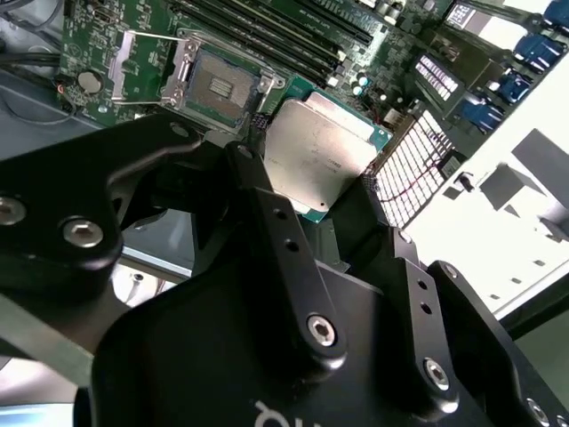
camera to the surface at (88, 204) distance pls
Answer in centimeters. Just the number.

6.9

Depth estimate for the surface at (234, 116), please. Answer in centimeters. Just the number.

34.0

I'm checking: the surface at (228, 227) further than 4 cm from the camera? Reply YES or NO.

YES

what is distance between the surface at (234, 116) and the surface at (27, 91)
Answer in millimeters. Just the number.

204

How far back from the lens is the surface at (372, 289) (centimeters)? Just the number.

9.7

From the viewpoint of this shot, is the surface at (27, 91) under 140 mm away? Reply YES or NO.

NO

